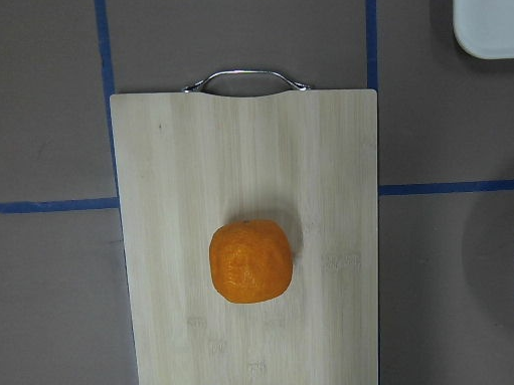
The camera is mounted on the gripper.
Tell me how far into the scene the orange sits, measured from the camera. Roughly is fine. Roughly 38 cm.
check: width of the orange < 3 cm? Nope.
